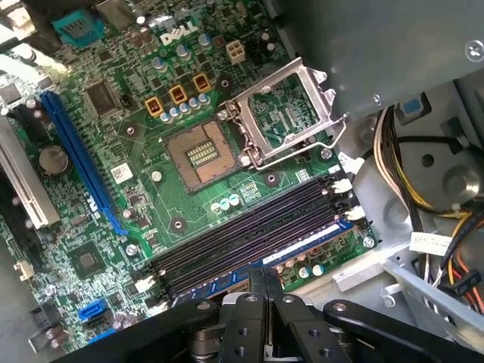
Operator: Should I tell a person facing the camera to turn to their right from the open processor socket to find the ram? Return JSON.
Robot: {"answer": "no"}
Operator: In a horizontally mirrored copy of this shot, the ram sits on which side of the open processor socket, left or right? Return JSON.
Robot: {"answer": "left"}
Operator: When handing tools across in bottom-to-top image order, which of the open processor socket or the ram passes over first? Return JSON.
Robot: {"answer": "the ram"}
